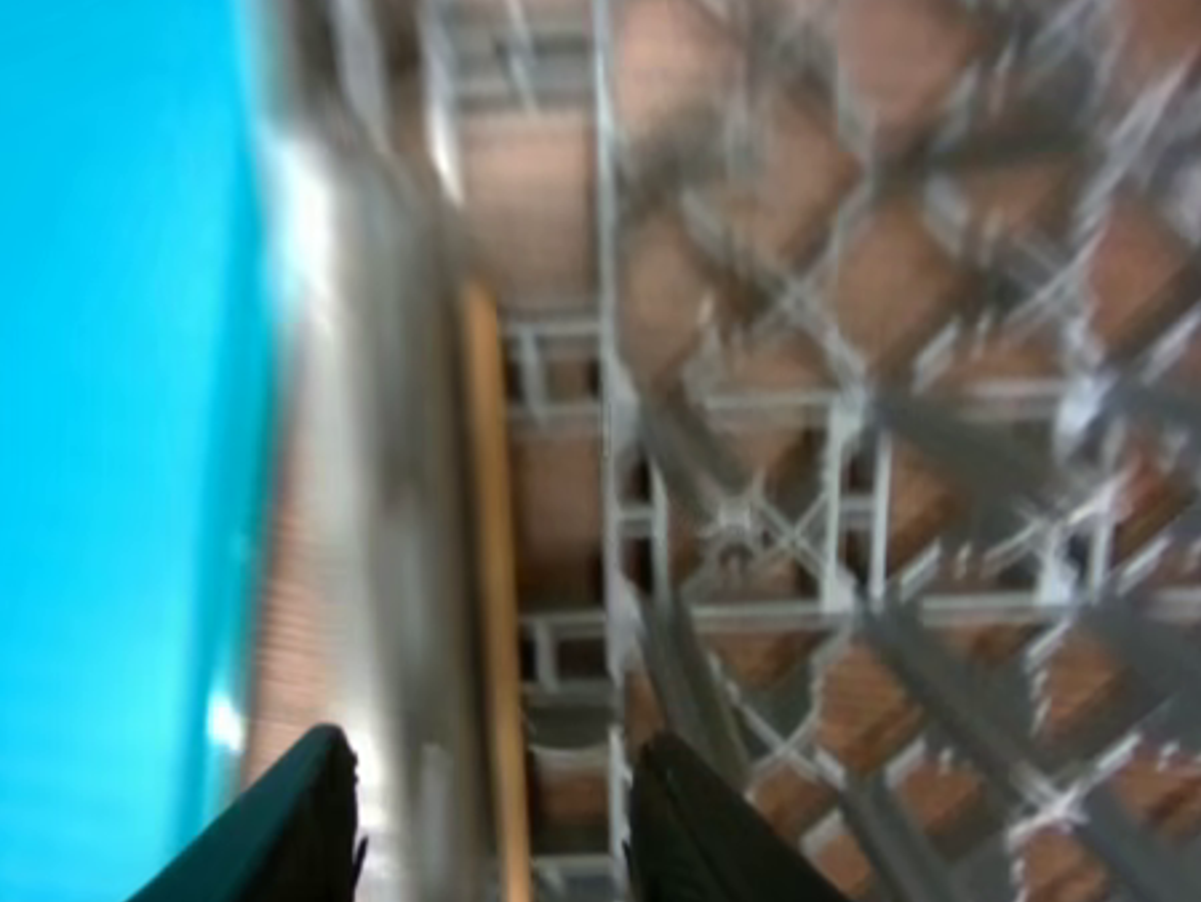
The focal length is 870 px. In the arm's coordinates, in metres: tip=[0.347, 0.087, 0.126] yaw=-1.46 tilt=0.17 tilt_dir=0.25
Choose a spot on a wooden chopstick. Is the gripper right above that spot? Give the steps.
Wooden chopstick: pixel (489, 516)
Spot straight below the gripper: (503, 480)
Gap right in the picture ≈ -0.004 m
Gap up in the picture ≈ -0.009 m
Picture right, in the arm's axes = (cos(yaw), sin(yaw)) = (cos(-1.46), sin(-1.46)) = (0.111, -0.994)
Picture up, in the arm's axes = (-sin(yaw), cos(yaw)) = (0.994, 0.111)
Move = gap right * picture right + gap up * picture up = -0.004 * (0.111, -0.994) + (-0.009) * (0.994, 0.111) = (-0.009, 0.003) m
Goal = tip + move = (0.347, 0.087) + (-0.009, 0.003) = (0.338, 0.090) m
Distance to move = sqrt((-0.009)^2 + 0.003^2) = 0.009 m
Lined up (within 0.02 m)? 0.009 < 0.02, so yes
